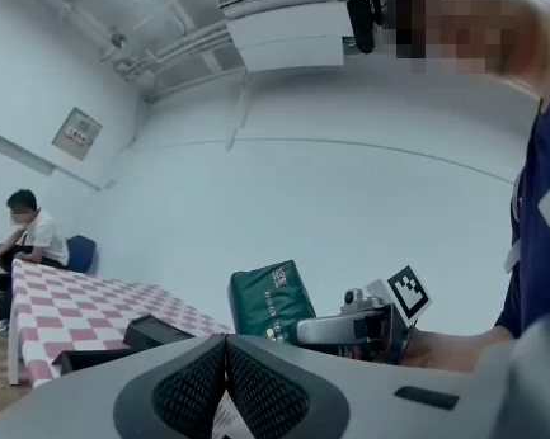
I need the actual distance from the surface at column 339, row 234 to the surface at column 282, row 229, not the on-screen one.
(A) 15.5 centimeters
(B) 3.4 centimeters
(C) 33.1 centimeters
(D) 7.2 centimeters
(C) 33.1 centimeters

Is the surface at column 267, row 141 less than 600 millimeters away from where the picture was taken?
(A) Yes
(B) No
(B) No

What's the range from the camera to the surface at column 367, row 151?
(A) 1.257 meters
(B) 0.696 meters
(A) 1.257 meters

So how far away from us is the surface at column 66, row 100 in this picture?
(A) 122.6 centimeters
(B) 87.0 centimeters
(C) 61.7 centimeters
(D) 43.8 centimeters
(A) 122.6 centimeters

